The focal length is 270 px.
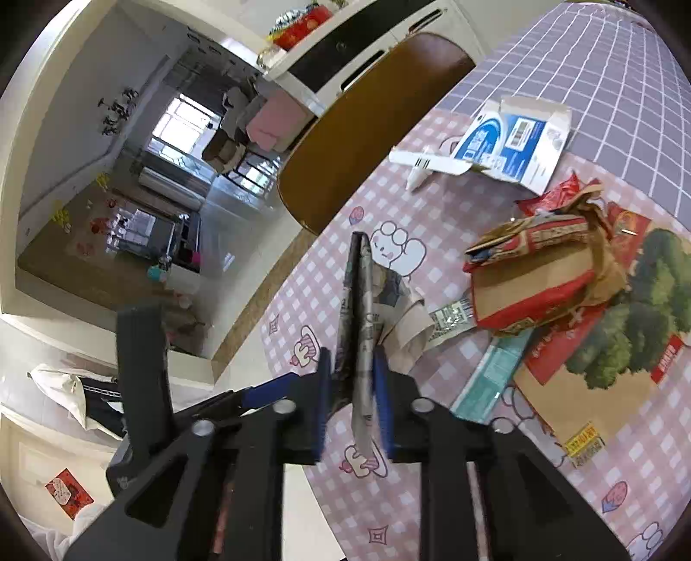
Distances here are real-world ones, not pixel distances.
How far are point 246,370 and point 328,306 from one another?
164.3 centimetres

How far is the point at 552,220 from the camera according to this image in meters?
0.123

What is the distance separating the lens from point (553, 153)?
0.182 meters

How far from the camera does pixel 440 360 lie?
209 mm

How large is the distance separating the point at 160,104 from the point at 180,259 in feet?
12.583

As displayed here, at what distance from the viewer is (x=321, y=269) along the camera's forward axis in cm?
34.4

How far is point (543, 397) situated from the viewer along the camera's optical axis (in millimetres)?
129

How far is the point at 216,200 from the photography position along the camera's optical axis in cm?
416.2

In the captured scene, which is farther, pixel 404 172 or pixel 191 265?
pixel 191 265

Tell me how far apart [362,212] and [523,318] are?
23.8cm

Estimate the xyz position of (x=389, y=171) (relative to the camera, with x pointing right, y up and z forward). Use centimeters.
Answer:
(5.4, 15.2, 32.3)

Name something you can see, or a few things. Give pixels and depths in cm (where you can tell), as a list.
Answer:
- torn red-and-brown paper bag (540, 268): 13.6 cm
- printed brown bag (604, 379)
- blue-and-white carton (515, 137): 20.8 cm

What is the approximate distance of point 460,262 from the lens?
226 mm

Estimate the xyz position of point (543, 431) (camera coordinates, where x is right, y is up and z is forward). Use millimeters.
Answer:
(141, -104, 132)

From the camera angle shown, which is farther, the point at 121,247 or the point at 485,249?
the point at 121,247

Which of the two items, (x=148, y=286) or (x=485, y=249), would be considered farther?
(x=148, y=286)

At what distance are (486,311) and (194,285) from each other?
354.6 centimetres

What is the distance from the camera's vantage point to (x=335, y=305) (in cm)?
30.9
